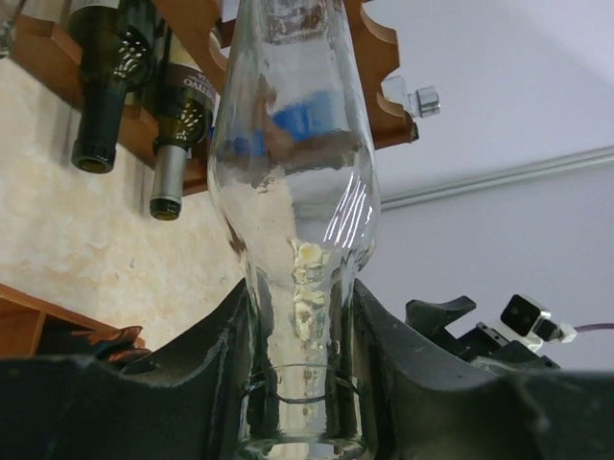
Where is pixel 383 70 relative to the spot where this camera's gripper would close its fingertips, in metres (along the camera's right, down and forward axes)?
(0.063, -0.147, 0.182)

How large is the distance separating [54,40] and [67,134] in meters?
0.074

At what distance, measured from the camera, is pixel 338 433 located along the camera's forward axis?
0.095m

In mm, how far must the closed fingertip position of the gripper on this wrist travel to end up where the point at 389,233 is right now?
930

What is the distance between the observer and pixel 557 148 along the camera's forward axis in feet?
3.121

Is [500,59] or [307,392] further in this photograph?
[500,59]

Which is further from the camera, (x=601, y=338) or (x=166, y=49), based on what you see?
(x=601, y=338)

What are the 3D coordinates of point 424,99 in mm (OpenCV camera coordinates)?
(137, -153, 485)

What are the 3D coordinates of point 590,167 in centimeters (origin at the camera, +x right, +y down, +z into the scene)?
(67.0, -14.9, 98.0)

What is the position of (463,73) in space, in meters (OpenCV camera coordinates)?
(0.280, -0.281, 0.741)

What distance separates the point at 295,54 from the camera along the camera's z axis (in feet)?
0.385

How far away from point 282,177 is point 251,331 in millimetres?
39

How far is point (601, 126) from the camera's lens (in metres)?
0.891

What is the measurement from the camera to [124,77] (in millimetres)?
326

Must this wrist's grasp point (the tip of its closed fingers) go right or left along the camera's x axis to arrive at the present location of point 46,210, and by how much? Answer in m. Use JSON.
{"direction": "left", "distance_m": 0.181}

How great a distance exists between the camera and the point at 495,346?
1.600 feet

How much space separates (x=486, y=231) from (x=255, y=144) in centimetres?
98.6

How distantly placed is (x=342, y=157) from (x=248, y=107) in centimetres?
3.0

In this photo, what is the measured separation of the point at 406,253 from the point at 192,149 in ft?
2.317

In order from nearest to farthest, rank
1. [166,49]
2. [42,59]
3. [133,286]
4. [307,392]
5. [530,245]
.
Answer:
[307,392], [42,59], [133,286], [166,49], [530,245]

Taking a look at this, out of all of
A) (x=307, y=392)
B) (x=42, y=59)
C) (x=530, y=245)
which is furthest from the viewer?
(x=530, y=245)

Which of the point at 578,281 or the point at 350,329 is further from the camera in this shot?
the point at 578,281

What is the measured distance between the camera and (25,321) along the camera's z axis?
210 millimetres

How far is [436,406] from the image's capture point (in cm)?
4.6

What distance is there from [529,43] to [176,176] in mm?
634

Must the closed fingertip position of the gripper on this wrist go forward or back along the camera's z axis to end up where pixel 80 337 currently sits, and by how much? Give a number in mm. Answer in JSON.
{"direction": "forward", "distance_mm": 58}

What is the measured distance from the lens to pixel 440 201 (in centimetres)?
105.6
